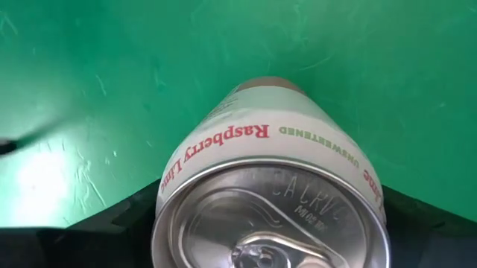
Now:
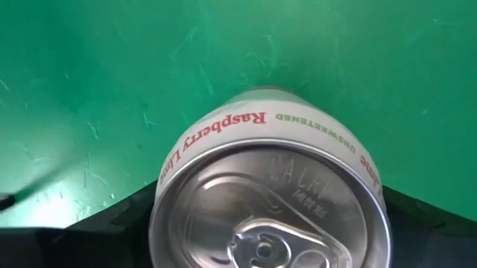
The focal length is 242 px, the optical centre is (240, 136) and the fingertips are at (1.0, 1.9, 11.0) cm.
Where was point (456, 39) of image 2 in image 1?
out of view
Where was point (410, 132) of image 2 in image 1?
[422, 125]
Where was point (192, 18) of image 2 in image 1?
out of view
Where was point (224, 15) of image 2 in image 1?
out of view
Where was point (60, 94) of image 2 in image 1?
[71, 43]
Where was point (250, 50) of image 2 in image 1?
[275, 19]
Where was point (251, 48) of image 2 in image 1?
[276, 17]
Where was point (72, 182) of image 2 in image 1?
[75, 135]
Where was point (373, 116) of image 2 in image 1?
[387, 104]
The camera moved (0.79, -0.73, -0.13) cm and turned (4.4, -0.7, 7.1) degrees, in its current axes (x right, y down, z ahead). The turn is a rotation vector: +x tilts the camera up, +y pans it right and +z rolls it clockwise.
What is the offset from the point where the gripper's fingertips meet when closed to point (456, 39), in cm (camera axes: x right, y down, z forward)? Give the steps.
Same point in image 1: out of view, so can't triangulate
Estimated depth ≈ 13.4 cm
Right of the camera = (x - centre x) · depth / focal length = (456 - 240) · 13.4 / 242 = 12.0 cm
Down from the camera = (y - centre y) · depth / focal length = (39 - 136) · 13.4 / 242 = -5.4 cm
Offset = (right, down, depth) - fingertips = (12.0, -5.4, 13.4) - (1.0, 1.9, 11.0) = (11.0, -7.3, 2.4) cm
Between the fingers? no
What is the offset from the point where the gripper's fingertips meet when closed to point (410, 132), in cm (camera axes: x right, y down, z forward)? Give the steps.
Same point in image 1: (422, 125)
Lens distortion: small
Without the rotation = (422, 125) rotated by (-4.4, 0.7, -7.1) degrees = (424, 121)
Shift in x = 424 - 410 = 14 px
Pixels from centre = 424 - 240 = 184 px
Depth = (focal length · move right - pixels from centre · move ahead) / shift = (242 · 0.79 - 184 · (-0.13)) / 14 = (191.18 - (-23.92)) / 14 = 215.1 / 14 = 15.4 cm
Right of the camera = (x - centre x) · depth / focal length = (410 - 240) · 15.4 / 242 = 10.8 cm
Down from the camera = (y - centre y) · depth / focal length = (132 - 136) · 15.4 / 242 = -0.3 cm
Offset = (right, down, depth) - fingertips = (10.8, -0.3, 15.4) - (1.0, 1.9, 11.0) = (9.8, -2.2, 4.4) cm
Between the fingers? no
